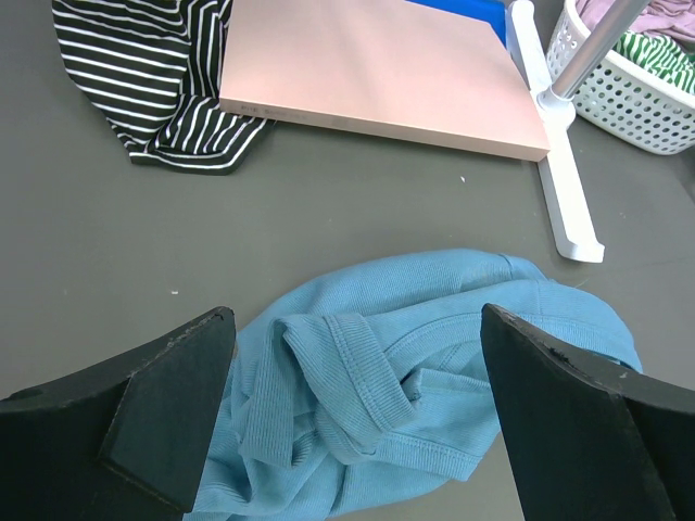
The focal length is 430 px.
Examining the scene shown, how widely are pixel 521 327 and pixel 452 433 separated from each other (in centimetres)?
18.5

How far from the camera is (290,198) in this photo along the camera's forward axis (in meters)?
0.353

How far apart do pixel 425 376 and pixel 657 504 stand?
7.95 inches

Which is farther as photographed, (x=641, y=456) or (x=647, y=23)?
(x=647, y=23)

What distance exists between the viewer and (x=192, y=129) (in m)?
0.332

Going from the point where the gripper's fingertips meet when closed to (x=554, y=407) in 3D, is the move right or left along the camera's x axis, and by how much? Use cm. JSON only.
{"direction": "right", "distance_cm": 4.3}

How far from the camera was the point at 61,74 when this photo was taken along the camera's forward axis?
1.165 ft

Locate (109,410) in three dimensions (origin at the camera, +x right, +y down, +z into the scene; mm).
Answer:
(-44, 27, 76)

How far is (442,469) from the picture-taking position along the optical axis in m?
0.266

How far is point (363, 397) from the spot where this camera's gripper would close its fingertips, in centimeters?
6.2

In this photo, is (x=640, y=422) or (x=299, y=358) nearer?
(x=640, y=422)

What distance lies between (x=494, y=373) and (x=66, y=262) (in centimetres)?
28.7

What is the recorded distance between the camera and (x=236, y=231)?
32.8 centimetres

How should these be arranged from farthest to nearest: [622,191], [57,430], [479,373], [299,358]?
1. [622,191]
2. [479,373]
3. [299,358]
4. [57,430]

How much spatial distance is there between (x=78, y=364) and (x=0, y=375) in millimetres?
40

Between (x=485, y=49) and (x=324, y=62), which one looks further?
(x=485, y=49)

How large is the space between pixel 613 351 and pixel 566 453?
10.41 inches

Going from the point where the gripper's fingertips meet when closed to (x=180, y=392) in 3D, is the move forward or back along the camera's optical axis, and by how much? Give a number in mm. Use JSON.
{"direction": "back", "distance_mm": 44}

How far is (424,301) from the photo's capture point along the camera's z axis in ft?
0.948

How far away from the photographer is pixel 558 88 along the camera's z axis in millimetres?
427

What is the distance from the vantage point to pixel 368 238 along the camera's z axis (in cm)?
35.4

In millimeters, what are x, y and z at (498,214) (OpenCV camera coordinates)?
(138, -44, 400)

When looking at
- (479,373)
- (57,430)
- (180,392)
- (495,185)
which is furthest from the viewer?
(495,185)

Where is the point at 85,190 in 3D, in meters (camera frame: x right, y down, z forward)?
(-0.200, -0.053, 0.313)

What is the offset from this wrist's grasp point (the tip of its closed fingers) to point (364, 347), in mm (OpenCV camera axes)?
(4, 22, 50)

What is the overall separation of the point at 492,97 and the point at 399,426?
13.74 inches

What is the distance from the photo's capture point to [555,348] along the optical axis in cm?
10.0
